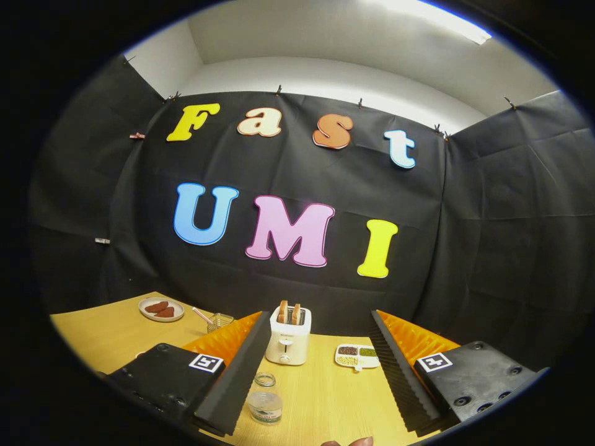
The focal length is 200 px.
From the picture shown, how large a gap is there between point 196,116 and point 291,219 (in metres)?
0.94

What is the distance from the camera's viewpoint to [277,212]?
2.765 feet

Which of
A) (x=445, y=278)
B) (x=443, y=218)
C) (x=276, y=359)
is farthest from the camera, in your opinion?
(x=443, y=218)

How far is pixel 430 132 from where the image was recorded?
0.95 m

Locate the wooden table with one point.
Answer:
(330,396)

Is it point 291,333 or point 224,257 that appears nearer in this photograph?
point 291,333

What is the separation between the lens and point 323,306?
0.79 meters

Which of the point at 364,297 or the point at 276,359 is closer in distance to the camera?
the point at 276,359

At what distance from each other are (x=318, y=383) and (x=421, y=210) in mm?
937

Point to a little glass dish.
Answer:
(219, 321)

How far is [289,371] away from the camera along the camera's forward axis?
0.41 m

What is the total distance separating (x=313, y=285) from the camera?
0.80 metres

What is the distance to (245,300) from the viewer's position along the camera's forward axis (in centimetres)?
79.8

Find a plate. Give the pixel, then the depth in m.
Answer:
(162, 308), 0.633 m

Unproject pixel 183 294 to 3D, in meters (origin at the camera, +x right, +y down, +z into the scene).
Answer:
(-0.570, 0.387, 0.827)

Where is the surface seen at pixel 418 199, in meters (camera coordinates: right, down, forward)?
(0.596, -0.140, 0.876)

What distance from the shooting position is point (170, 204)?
0.86 m

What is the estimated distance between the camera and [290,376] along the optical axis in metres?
0.39

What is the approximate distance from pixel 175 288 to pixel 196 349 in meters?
0.98

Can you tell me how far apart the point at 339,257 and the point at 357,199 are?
1.012 ft

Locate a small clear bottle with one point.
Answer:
[266,399]

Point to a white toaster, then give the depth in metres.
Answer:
(287, 337), 0.452 metres
